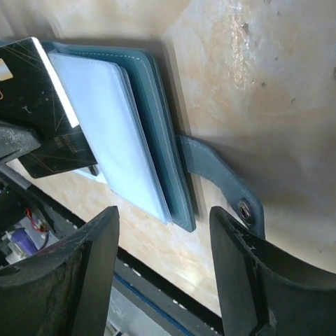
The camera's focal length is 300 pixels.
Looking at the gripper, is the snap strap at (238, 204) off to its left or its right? Right.
